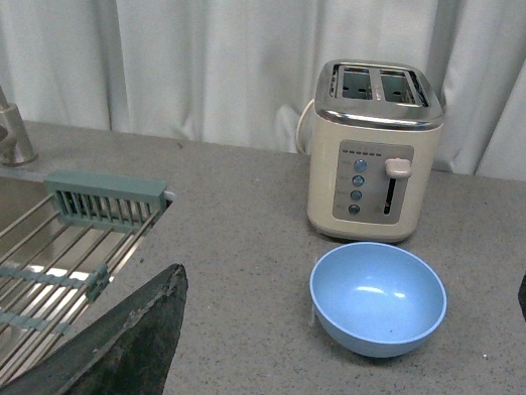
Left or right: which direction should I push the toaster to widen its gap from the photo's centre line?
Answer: right
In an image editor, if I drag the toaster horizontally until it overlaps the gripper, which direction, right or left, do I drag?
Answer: left
